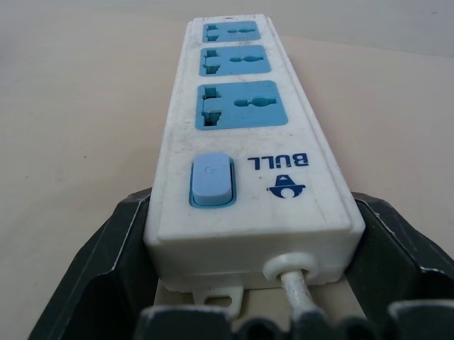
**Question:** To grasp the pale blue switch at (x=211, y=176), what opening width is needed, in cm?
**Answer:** Around 1.0 centimeters.

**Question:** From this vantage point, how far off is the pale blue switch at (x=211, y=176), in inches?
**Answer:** Around 3.0 inches.

